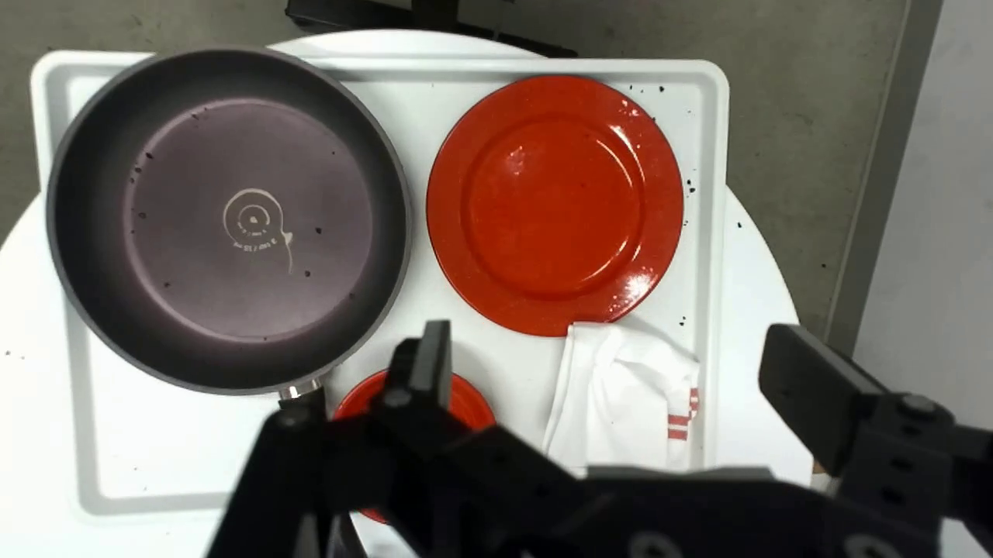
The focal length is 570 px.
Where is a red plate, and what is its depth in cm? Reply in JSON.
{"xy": [555, 204], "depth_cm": 57.0}
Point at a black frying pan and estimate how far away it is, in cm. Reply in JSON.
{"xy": [248, 217], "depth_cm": 55.3}
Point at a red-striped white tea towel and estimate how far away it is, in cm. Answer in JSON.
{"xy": [628, 399], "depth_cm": 56.7}
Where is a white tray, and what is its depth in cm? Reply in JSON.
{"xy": [171, 453], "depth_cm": 58.1}
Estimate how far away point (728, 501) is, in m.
0.092
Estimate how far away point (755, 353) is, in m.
0.623
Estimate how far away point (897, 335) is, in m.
1.236
